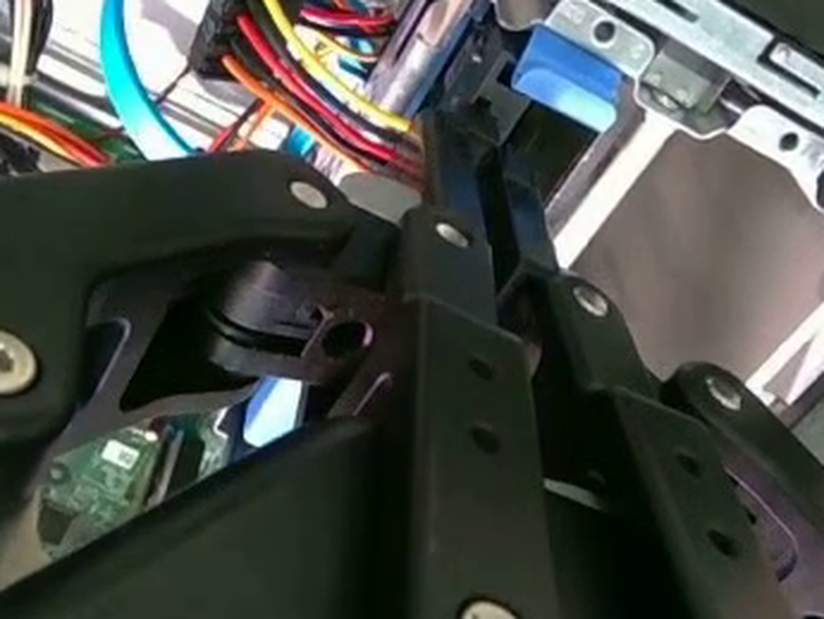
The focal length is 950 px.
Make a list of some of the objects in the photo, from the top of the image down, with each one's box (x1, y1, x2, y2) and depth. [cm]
- blue plastic latch: [511, 26, 621, 134]; 14.2 cm
- green circuit board: [38, 428, 167, 557]; 39.6 cm

